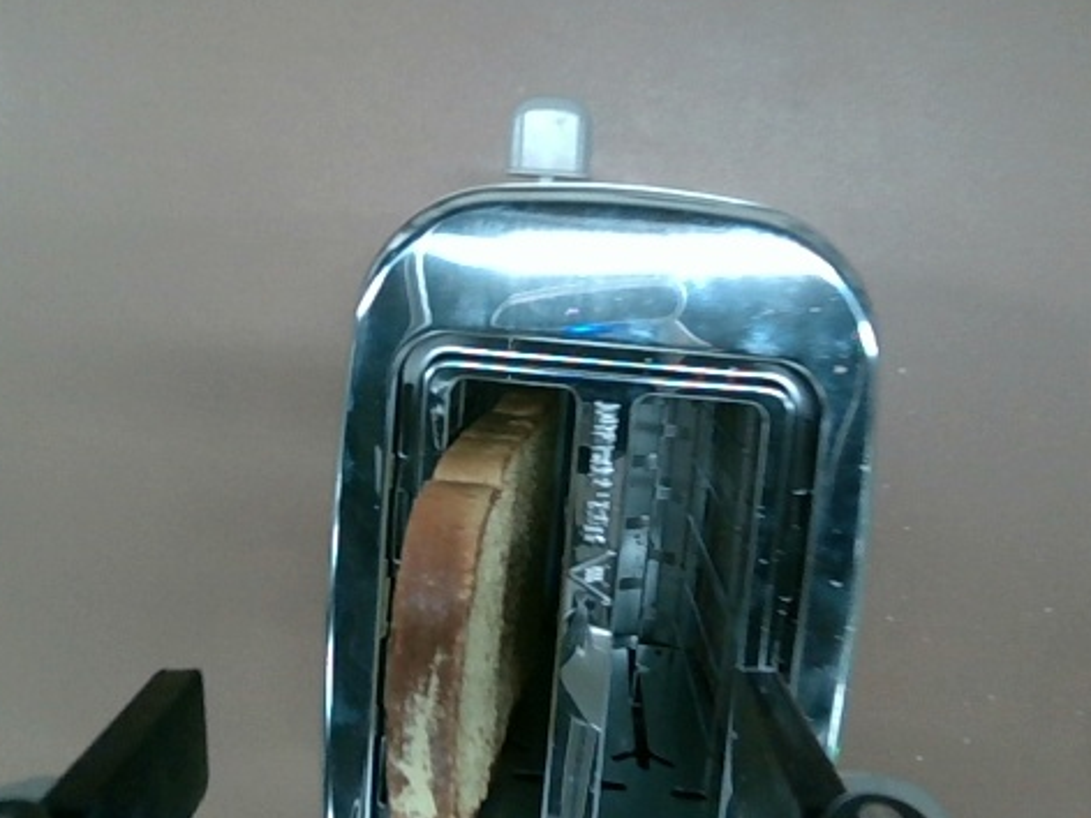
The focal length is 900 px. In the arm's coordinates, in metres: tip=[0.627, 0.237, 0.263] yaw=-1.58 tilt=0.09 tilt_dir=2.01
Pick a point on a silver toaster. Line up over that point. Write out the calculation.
Silver toaster: at (696, 329)
Where the gripper would land: (517, 524)
Gap right in the image ≈ 0.050 m
Gap up in the image ≈ 0.055 m
Image right, in the arm's axes = (cos(yaw), sin(yaw)) = (cos(-1.58), sin(-1.58)) = (-0.009, -1.000)
Image up, in the arm's axes = (-sin(yaw), cos(yaw)) = (1.000, -0.009)
Move = gap right × image right + gap up × image up = 0.050 × (-0.009, -1.000) + 0.055 × (1.000, -0.009) = (0.055, -0.050) m
Target = tip + move = (0.627, 0.237) + (0.055, -0.050) = (0.682, 0.187) m
Distance to move = √(0.055² + (-0.050)²) = 0.074 m
Lined up to begin with (within 0.02 m)? 0.074 ≥ 0.02, so no
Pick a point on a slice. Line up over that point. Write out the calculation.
Slice: at (465, 604)
Where the gripper would land: (517, 524)
Gap right in the image ≈ -0.008 m
Gap up in the image ≈ -0.004 m
Image right, in the arm's axes = (cos(yaw), sin(yaw)) = (cos(-1.58), sin(-1.58)) = (-0.009, -1.000)
Image up, in the arm's axes = (-sin(yaw), cos(yaw)) = (1.000, -0.009)
Move = gap right × image right + gap up × image up = -0.008 × (-0.009, -1.000) + (-0.004) × (1.000, -0.009) = (-0.004, 0.008) m
Target = tip + move = (0.627, 0.237) + (-0.004, 0.008) = (0.623, 0.245) m
Distance to move = √((-0.004)² + 0.008²) = 0.009 m
Lined up to begin with (within 0.02 m)? 0.009 < 0.02, so yes
